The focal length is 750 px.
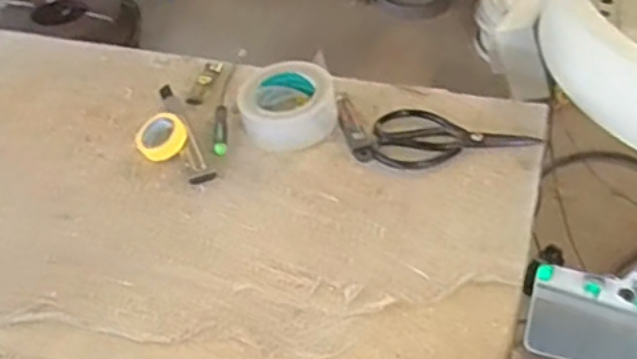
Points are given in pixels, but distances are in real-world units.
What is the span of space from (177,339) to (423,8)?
88.16 inches

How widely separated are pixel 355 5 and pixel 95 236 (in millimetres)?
2143

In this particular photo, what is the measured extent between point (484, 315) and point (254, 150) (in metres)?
0.336

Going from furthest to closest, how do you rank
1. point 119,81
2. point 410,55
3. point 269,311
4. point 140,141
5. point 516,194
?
point 410,55, point 119,81, point 140,141, point 516,194, point 269,311

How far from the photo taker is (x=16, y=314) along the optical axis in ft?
2.352

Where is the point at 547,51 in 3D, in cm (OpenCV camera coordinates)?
(31.3, -17.6, 101.6)

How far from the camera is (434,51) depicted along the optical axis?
2.734 meters

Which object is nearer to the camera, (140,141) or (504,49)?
(140,141)

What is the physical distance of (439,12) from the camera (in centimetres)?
272.1

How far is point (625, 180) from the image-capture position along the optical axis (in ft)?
5.775

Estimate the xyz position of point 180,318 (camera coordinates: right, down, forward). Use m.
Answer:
(-0.131, 0.132, 0.709)

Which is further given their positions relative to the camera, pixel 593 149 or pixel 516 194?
pixel 593 149

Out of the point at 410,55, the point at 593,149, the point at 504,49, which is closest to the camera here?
the point at 504,49

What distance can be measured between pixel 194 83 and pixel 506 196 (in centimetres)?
43.2

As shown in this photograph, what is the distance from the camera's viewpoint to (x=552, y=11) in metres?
0.999

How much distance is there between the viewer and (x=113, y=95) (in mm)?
980

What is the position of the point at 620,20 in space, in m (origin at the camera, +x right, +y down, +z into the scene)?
(0.413, -0.217, 1.015)

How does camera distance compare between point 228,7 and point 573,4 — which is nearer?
point 573,4

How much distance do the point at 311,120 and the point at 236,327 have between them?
27.4cm

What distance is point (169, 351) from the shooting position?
683mm

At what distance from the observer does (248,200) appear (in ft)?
2.681

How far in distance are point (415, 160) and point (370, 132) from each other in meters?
0.067

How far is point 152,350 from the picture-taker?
0.684 meters
